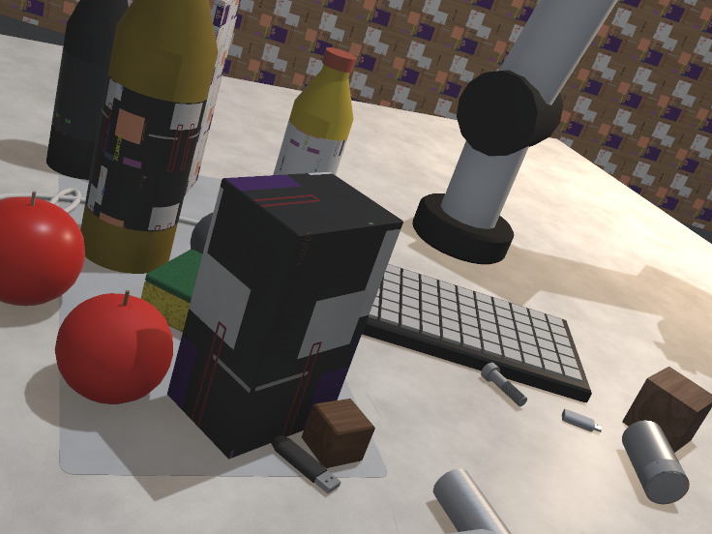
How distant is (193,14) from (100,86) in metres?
0.20

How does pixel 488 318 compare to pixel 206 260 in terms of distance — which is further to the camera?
pixel 488 318

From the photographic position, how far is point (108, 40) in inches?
28.72

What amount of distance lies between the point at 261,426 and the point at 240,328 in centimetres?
7.2

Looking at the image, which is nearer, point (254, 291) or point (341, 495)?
point (254, 291)

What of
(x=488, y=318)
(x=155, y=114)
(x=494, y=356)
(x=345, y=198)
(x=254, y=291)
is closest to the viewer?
(x=254, y=291)

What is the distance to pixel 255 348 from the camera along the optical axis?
47.2 cm

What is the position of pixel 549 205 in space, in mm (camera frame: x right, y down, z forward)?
(288, -91, 1193)

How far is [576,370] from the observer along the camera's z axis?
2.355 feet

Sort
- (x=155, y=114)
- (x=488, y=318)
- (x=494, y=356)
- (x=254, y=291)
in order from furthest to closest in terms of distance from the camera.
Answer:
(x=488, y=318)
(x=494, y=356)
(x=155, y=114)
(x=254, y=291)

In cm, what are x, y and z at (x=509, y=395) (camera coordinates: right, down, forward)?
(12.7, 10.7, 66.8)

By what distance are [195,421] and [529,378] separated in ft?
1.01

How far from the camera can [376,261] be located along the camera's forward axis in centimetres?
50.5

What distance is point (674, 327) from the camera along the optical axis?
3.041 feet

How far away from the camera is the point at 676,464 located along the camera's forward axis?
601 mm

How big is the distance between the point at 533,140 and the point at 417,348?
29.7 centimetres

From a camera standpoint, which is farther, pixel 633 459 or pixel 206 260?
pixel 633 459

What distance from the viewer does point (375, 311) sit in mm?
699

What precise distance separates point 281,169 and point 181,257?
0.18 metres

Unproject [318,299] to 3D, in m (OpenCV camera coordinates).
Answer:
(-0.022, 0.019, 0.482)

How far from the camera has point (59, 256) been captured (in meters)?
0.55

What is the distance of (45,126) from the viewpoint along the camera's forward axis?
0.87m

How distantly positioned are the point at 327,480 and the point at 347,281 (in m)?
0.13
